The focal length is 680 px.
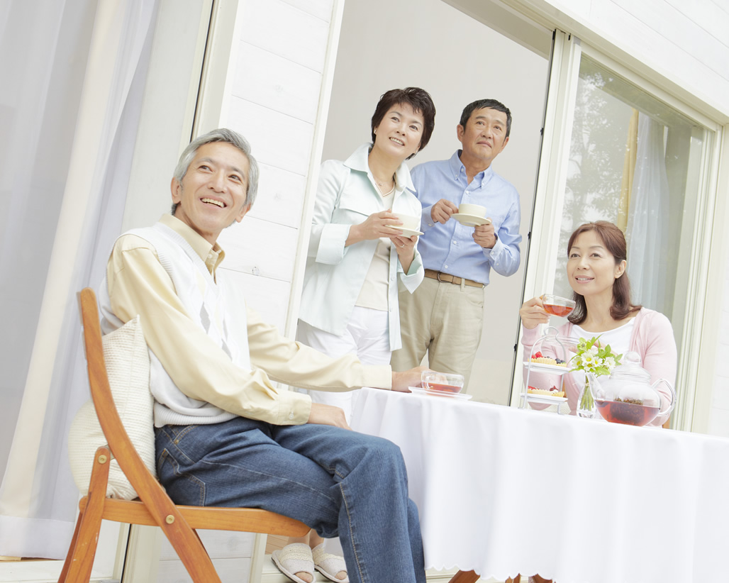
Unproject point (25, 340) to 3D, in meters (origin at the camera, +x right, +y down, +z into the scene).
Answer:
(-1.03, 0.15, 2.08)

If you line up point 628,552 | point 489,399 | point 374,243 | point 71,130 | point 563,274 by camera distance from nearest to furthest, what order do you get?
1. point 628,552
2. point 71,130
3. point 374,243
4. point 563,274
5. point 489,399

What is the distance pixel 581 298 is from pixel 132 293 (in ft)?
5.03

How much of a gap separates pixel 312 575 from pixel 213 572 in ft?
3.97

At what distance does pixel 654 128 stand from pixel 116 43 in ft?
11.0

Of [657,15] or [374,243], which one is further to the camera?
[657,15]

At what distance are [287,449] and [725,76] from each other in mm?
4384

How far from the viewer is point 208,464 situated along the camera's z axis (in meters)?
1.35

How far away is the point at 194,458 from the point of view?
4.47 ft

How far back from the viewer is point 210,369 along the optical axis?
137 centimetres

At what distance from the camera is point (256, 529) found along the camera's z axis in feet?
4.43

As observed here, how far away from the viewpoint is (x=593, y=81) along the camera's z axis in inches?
152

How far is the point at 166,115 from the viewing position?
2.37 metres

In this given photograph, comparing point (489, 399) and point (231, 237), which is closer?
point (231, 237)

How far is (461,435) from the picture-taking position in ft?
4.31

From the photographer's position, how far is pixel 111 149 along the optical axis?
2.25 metres

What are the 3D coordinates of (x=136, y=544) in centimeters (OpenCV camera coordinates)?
(-72, 80, 217)

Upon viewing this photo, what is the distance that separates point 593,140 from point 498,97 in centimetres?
145

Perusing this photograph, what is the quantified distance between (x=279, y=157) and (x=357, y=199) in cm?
38

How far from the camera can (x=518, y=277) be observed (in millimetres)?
4922

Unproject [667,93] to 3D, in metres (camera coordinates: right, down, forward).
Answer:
(1.88, -1.23, 4.24)

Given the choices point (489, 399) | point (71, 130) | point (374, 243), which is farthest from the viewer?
point (489, 399)

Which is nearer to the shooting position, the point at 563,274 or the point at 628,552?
the point at 628,552
